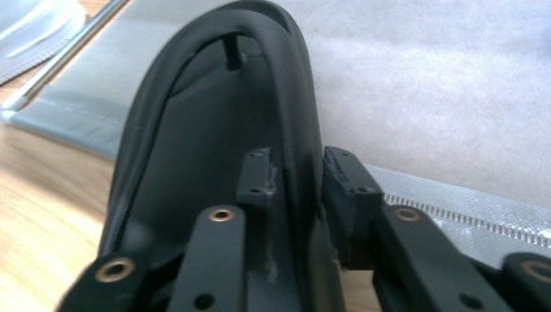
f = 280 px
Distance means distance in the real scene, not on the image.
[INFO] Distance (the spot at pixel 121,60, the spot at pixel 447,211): 28 cm
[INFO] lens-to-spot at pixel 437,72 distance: 18 cm
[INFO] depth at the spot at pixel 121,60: 25 cm
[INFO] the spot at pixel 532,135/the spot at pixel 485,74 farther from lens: the spot at pixel 485,74
